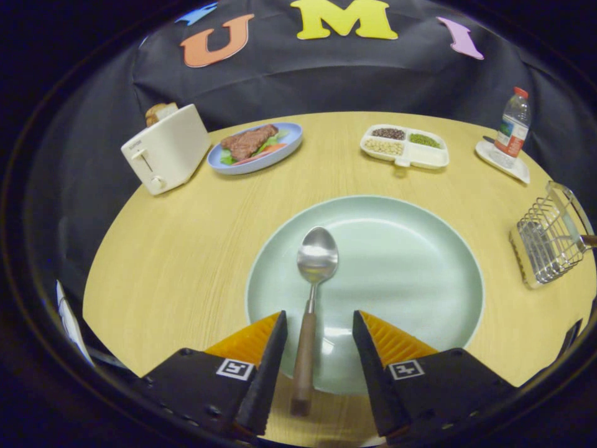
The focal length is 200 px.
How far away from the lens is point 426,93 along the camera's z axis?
0.45m

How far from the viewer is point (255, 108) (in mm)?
605

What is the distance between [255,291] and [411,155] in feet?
1.00

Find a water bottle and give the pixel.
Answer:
(512, 127)

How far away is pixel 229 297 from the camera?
171mm

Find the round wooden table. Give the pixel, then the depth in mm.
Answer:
(172, 267), 209 mm

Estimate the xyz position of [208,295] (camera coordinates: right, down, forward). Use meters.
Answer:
(-0.094, 0.080, 0.176)

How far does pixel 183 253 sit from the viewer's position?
0.732 feet

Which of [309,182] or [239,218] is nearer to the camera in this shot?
[239,218]

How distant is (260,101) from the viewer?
0.58 metres

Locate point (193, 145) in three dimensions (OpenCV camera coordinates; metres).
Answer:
(-0.236, -0.193, 0.358)

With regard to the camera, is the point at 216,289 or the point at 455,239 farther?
the point at 216,289

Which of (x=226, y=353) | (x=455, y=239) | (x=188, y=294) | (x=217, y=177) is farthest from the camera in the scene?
(x=217, y=177)

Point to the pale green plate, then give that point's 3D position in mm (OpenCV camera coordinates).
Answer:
[414, 267], at (102, 45, 153)

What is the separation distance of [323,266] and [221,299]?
10.6 centimetres

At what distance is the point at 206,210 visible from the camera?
0.28 metres

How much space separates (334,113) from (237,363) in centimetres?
63.9

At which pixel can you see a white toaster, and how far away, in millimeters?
[167, 149], 281 millimeters

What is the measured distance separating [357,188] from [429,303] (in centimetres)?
18.2

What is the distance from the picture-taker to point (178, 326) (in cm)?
15.1

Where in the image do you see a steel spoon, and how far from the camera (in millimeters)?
[314,274], 164 millimeters

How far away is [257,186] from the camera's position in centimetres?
29.5

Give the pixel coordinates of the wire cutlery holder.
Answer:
(545, 242)
